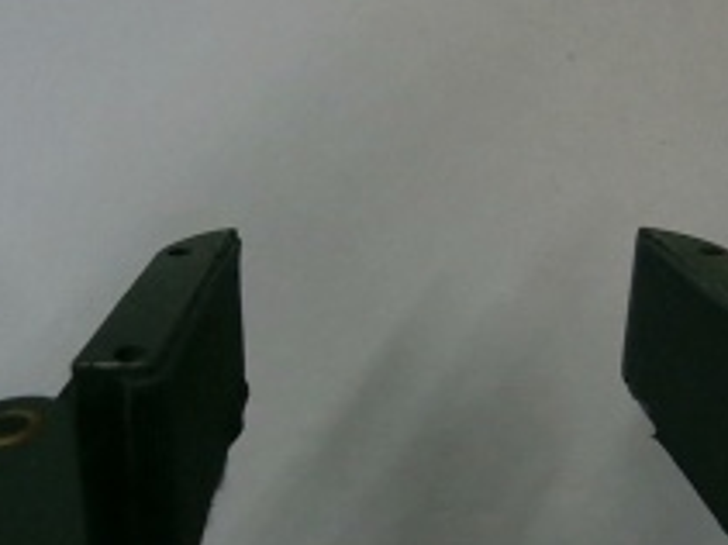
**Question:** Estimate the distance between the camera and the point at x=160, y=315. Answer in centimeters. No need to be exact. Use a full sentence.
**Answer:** Relative to the camera, the point at x=160, y=315 sits at a depth of 8 cm.

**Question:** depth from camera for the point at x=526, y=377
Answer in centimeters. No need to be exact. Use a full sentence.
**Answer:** The scene depth at the point at x=526, y=377 is 13 cm.

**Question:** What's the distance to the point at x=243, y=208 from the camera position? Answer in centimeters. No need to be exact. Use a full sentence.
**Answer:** In this image, the depth of the point at x=243, y=208 is roughly 15 cm.

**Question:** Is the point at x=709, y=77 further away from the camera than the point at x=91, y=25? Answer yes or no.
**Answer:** no

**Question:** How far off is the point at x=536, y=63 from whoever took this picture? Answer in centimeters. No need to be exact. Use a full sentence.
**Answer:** Measured from the camera, the point at x=536, y=63 is 15 cm away.

